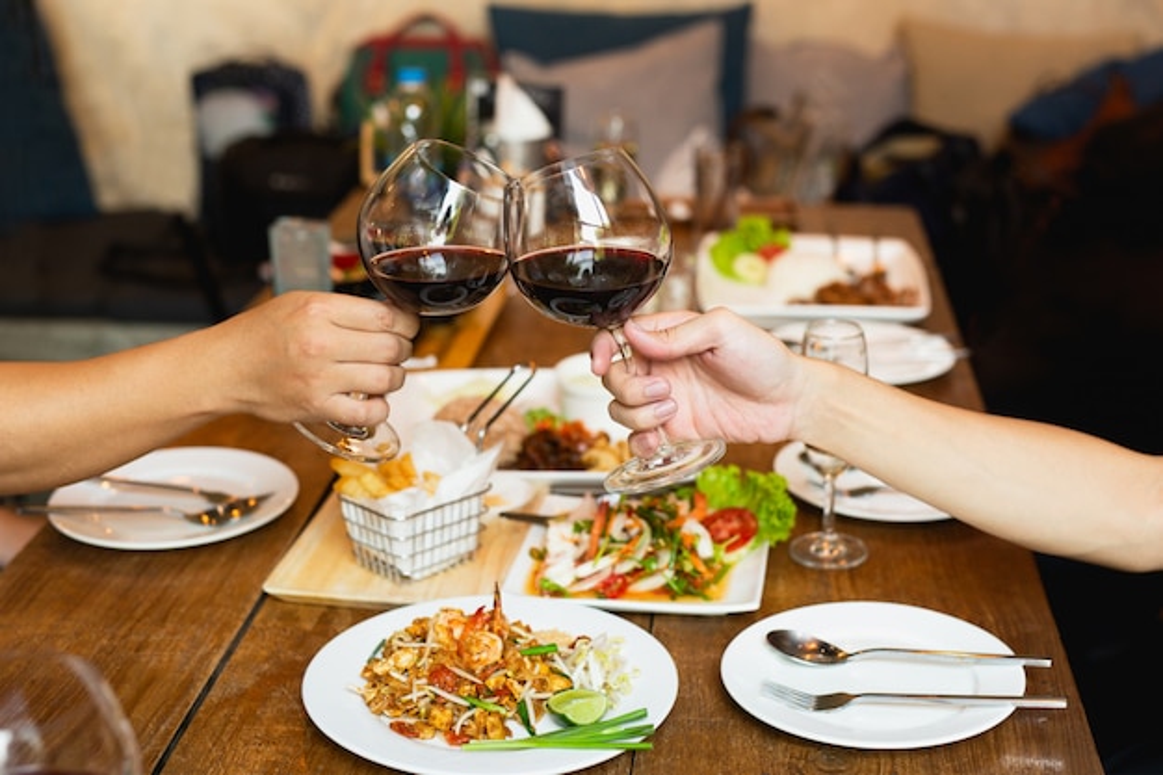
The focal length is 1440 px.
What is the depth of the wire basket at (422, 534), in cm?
154.9
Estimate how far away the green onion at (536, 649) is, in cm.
129.8
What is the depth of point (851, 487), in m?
1.734
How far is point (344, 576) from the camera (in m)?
1.558
